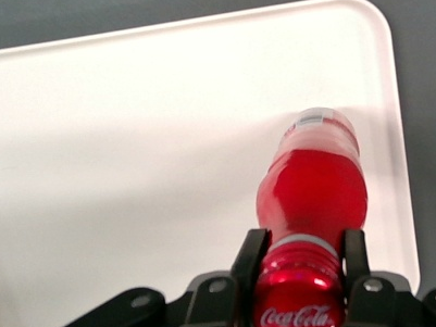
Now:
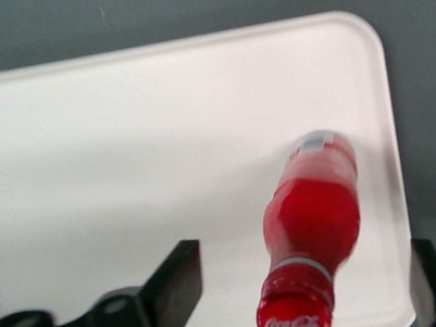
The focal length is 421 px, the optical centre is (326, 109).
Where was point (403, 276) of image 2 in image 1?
[404, 254]
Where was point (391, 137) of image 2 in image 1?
[396, 115]
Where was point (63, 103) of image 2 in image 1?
[71, 80]
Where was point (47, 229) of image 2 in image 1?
[52, 205]
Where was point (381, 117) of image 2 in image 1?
[386, 99]
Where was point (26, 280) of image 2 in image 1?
[31, 255]
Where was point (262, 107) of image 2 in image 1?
[270, 86]
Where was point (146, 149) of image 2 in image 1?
[153, 126]
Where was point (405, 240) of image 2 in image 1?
[406, 219]
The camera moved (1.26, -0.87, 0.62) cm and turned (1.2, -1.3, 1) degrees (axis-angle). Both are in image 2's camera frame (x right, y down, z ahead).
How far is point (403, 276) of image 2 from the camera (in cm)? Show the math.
In image 1: (404, 254)
Lens distortion: small
Corrected for the turn = (404, 254) rotated by (-1.2, 1.3, -1) degrees = (417, 263)
Parallax in x = 417 - 403 = 14 px
Pixels from centre = 417 - 326 = 91 px
Depth = (focal length * move right - pixels from centre * move ahead) / parallax = (421 * 1.26 - 91 * 0.62) / 14 = (530.46 - 56.42) / 14 = 474.04 / 14 = 33.9 cm
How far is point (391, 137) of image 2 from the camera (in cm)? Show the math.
In image 1: (396, 115)
Lens distortion: small
Corrected for the turn = (396, 115) rotated by (-1.2, 1.3, -1) degrees = (406, 123)
Parallax in x = 406 - 391 = 15 px
Pixels from centre = 406 - 326 = 80 px
Depth = (focal length * move right - pixels from centre * move ahead) / parallax = (421 * 1.26 - 80 * 0.62) / 15 = (530.46 - 49.6) / 15 = 480.86 / 15 = 32.1 cm
